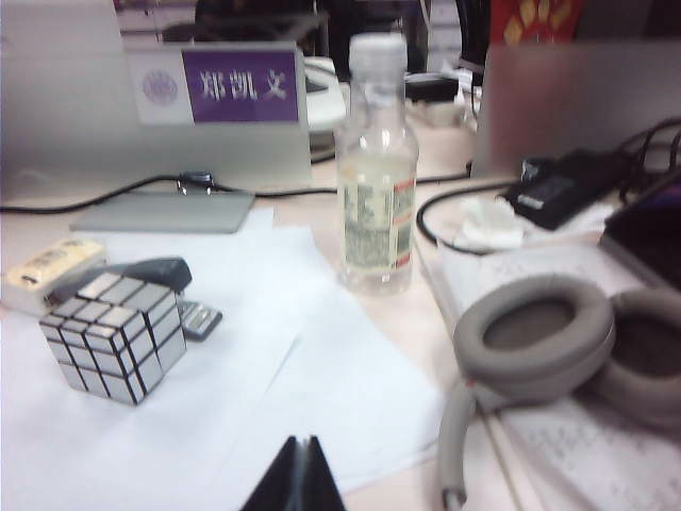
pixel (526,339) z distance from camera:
31 centimetres.
